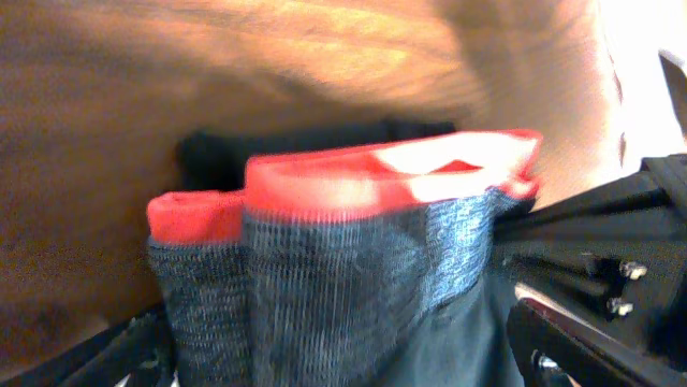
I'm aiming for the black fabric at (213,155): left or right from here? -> left
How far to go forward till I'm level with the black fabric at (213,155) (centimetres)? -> 3.0 cm
